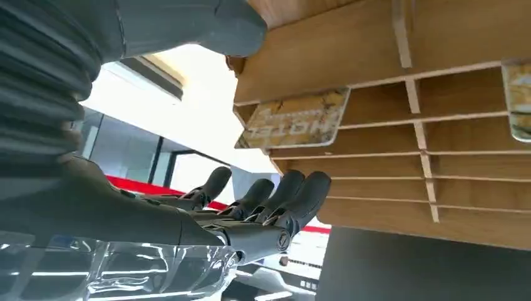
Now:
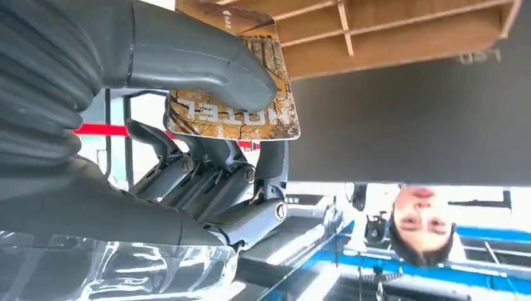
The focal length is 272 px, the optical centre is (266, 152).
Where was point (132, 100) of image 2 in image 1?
[178, 156]
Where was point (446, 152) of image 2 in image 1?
out of view
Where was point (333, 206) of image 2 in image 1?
out of view
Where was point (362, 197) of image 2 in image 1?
out of view
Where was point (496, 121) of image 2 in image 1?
out of view
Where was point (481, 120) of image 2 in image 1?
out of view
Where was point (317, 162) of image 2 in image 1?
out of view
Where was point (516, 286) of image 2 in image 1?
out of view
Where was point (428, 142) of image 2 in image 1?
out of view
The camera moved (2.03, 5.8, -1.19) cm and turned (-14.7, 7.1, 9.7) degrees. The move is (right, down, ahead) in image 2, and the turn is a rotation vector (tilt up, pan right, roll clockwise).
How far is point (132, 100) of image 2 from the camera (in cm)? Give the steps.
In image 1: (178, 156)
Lens distortion: small
Corrected for the turn = (178, 156) rotated by (14.7, -7.1, -9.7) degrees = (132, 103)
Parallax in y = 103 - 100 = 3 px, too small to triangulate
Depth by eye: about 368.9 cm
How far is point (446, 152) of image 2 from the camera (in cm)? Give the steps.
In image 1: out of view, so can't triangulate
Depth by eye: about 22.7 cm
